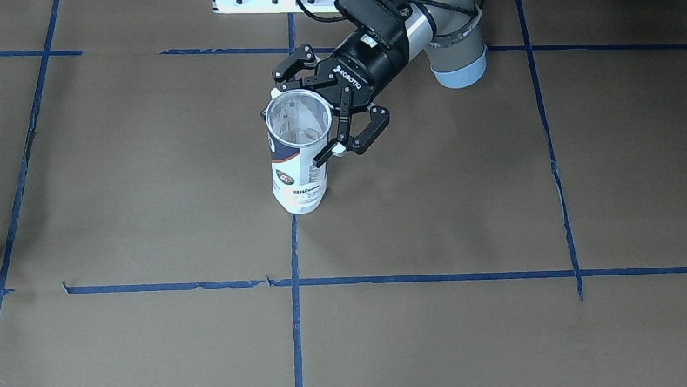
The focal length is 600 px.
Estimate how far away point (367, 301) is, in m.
0.826
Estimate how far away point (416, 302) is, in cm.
82.9
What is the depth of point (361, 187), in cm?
89.8
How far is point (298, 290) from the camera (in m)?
0.829
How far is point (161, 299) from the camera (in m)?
0.816
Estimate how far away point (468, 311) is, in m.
0.830
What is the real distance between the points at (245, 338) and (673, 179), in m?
0.690
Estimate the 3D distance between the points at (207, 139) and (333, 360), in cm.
38.2
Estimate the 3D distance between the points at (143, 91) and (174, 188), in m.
0.182
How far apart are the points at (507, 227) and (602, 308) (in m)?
0.169
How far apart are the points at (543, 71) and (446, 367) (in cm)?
52.8
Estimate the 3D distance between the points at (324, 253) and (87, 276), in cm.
32.7
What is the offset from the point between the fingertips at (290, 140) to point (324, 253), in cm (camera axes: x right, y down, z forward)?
3.8, 14.3, 13.4
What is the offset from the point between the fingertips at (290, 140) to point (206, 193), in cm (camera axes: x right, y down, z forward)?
-13.6, 5.7, 16.9
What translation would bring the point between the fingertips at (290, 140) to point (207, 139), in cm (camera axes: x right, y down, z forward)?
-14.2, -2.5, 20.1
